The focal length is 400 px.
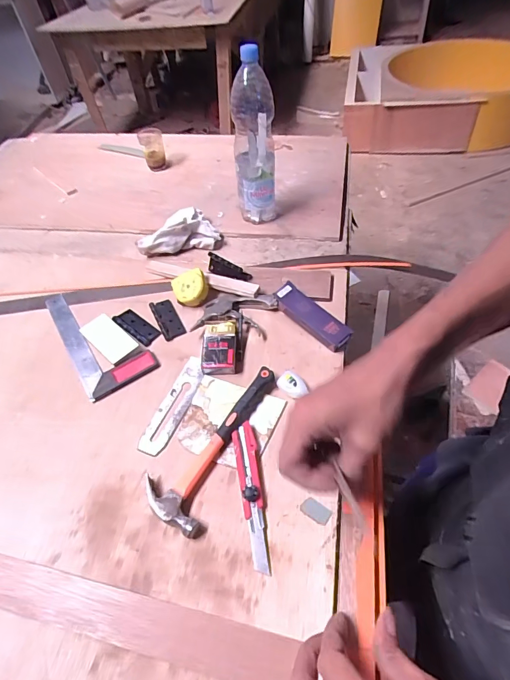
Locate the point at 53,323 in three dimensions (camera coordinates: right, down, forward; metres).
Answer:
(-0.403, -0.032, 0.791)

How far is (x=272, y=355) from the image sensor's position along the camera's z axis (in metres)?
0.696

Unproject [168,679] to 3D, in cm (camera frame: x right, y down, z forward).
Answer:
(-9.4, 37.0, 43.2)

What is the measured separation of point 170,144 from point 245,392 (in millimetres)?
936

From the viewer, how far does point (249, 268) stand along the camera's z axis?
0.838 meters

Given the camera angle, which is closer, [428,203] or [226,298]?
[226,298]

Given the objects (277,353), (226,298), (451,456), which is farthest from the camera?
(226,298)

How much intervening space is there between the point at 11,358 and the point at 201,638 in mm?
586

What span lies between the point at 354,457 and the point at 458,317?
142 mm

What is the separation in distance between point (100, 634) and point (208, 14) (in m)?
2.701

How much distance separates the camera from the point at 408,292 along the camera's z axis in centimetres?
194.2

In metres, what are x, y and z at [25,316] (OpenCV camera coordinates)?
(-0.468, -0.047, 0.810)

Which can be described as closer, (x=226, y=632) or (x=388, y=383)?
(x=388, y=383)

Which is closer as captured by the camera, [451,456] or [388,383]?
[388,383]

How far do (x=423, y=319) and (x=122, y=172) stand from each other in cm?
111.4

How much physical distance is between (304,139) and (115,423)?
101.3cm

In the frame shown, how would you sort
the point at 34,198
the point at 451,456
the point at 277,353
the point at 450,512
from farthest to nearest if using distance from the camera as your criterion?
the point at 34,198 > the point at 277,353 > the point at 451,456 > the point at 450,512

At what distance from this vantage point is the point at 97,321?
752mm

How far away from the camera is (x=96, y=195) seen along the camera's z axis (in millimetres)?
1121

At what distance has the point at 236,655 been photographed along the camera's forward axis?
43.9cm

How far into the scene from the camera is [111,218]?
99.1 centimetres

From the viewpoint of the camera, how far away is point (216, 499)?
0.553m

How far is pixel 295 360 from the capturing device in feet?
2.244
